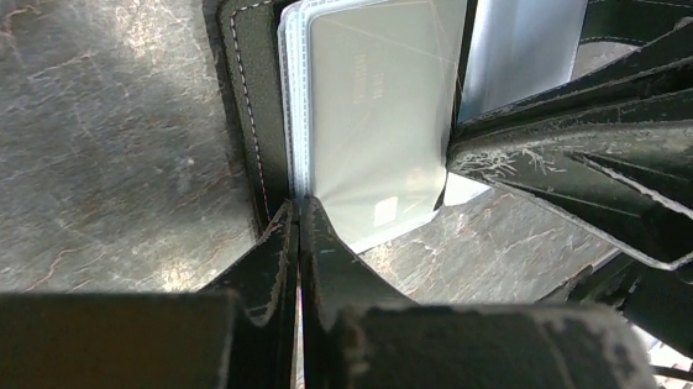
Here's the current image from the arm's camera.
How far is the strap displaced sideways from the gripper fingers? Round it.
13 centimeters right
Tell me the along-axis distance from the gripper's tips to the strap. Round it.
8 centimeters
